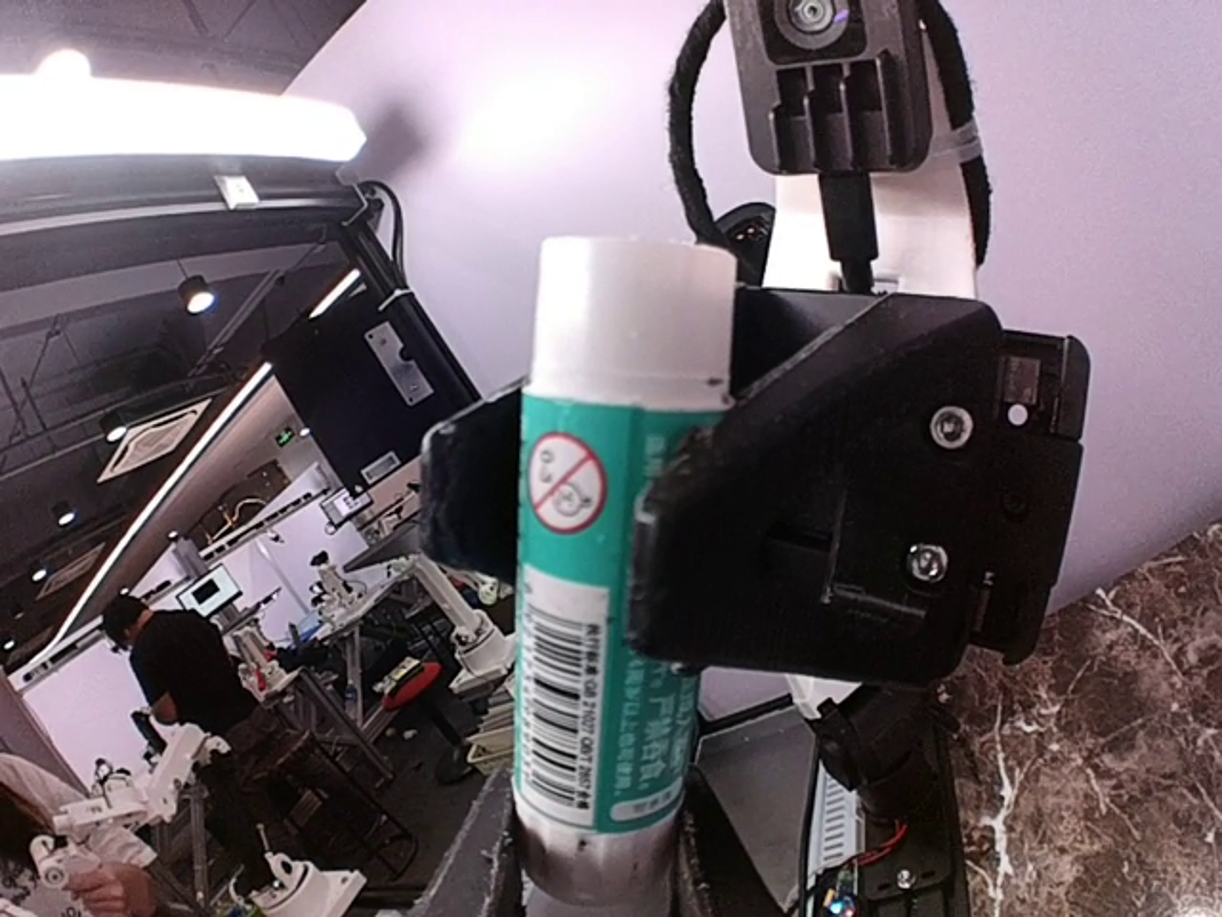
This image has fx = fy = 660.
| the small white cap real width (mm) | 20 |
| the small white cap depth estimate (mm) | 62 |
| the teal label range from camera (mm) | 69 |
